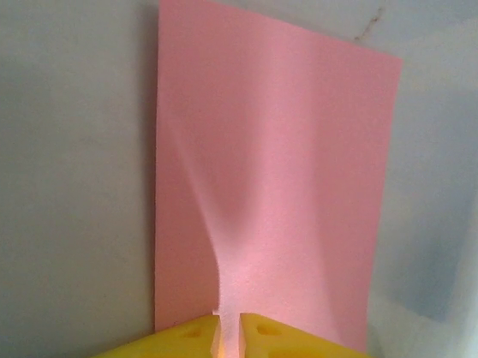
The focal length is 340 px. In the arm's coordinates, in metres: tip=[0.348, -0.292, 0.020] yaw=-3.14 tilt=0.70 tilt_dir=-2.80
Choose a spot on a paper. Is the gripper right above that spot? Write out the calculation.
Paper: at (289, 163)
Spot straight below the gripper: (223, 328)
Offset right in the image ≈ 0.023 m
Offset up in the image ≈ 0.045 m
Image right, in the arm's axes = (cos(yaw), sin(yaw)) = (cos(-3.14), sin(-3.14)) = (-1.000, -0.002)
Image up, in the arm's axes = (-sin(yaw), cos(yaw)) = (0.002, -1.000)
Move = offset right × image right + offset up × image up = 0.023 × (-1.000, -0.002) + 0.045 × (0.002, -1.000) = (-0.023, -0.045) m
Goal = tip + move = (0.348, -0.292) + (-0.023, -0.045) = (0.325, -0.337) m
Length of the move = √((-0.023)² + (-0.045)²) = 0.051 m
Lined up (within 0.02 m)? 0.051 ≥ 0.02, so no
